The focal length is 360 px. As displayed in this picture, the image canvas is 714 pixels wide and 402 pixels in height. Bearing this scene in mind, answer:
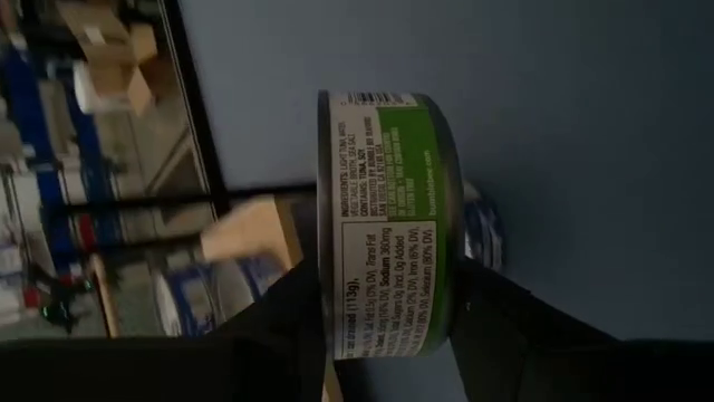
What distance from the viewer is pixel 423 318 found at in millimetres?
90

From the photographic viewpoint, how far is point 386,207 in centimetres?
8.2

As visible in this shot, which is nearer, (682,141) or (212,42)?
(682,141)

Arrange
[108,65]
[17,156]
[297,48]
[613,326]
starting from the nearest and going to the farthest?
[613,326]
[297,48]
[108,65]
[17,156]

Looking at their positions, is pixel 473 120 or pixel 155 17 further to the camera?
pixel 155 17

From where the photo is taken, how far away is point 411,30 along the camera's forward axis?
20.9 centimetres

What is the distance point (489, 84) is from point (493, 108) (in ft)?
0.041

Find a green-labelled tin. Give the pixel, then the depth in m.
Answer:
(389,223), 0.082 m

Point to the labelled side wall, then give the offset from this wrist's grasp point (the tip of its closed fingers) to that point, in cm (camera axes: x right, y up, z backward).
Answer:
(384, 278), offset (-0.4, 0.2, 2.5)

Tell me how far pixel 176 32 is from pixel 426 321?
1.729 feet

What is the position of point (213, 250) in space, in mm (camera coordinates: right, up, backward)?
(-157, -50, -389)

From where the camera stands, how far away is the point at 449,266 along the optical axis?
8.6 centimetres

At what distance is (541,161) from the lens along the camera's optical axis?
16.7cm

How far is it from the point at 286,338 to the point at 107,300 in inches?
102.14

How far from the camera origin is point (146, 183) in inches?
163.90

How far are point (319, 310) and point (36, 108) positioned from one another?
15.515ft

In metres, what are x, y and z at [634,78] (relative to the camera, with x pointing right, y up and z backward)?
(0.105, 0.048, -0.137)

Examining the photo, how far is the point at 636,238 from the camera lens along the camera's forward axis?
0.144 m

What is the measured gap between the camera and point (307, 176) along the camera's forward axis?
1.025 ft
